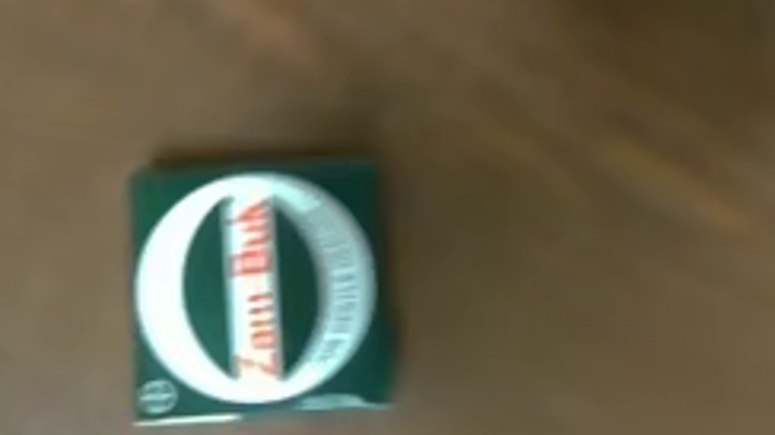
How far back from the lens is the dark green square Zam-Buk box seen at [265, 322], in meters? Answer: approx. 0.254 meters
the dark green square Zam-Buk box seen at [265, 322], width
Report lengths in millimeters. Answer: approx. 61 millimeters
